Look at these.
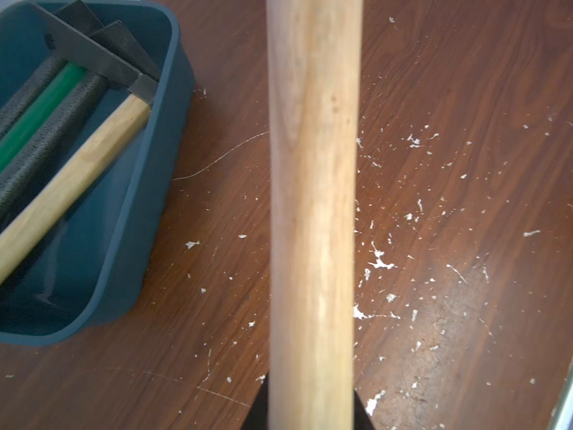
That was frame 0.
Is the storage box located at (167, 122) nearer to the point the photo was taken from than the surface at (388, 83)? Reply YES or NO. YES
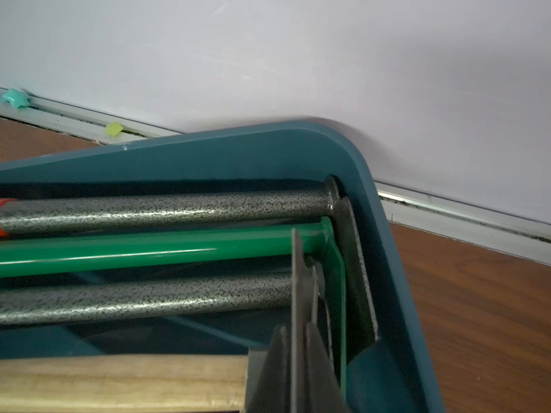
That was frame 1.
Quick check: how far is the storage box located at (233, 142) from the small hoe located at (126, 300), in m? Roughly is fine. Estimated: 0.12 m.
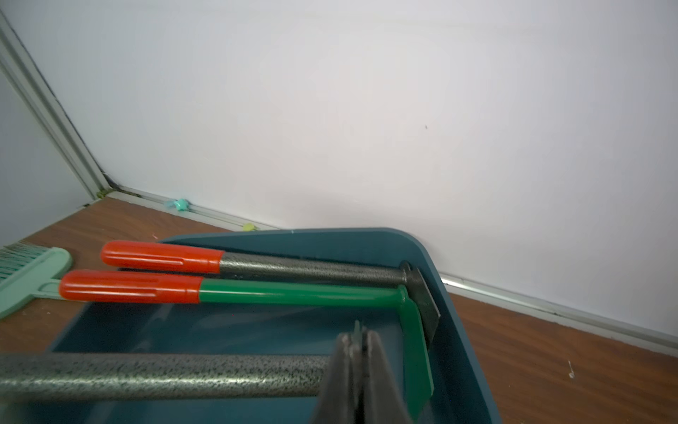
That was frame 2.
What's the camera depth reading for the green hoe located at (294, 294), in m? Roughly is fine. I'd estimate 0.26 m.
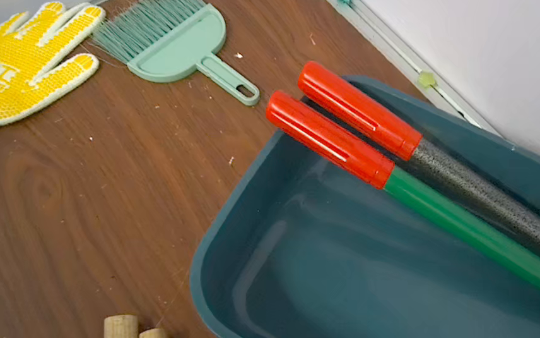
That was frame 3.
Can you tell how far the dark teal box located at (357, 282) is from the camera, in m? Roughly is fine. The dark teal box located at (357, 282) sits about 0.37 m away.
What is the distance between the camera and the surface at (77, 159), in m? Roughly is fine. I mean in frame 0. Maybe 0.27 m.
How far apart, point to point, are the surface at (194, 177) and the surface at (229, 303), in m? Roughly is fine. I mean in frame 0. About 0.15 m apart.
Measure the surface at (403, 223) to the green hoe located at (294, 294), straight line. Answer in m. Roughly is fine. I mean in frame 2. They're about 0.17 m apart.
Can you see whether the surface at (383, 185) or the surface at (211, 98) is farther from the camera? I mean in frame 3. The surface at (211, 98) is the farther one.
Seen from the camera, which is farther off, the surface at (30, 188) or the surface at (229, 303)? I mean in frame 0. The surface at (30, 188) is the more distant one.
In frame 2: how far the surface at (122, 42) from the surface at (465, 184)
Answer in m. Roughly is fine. Around 0.50 m.
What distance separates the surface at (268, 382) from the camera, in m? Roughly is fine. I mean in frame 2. Maybe 0.15 m.
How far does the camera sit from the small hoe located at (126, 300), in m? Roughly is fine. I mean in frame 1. It's about 0.15 m away.
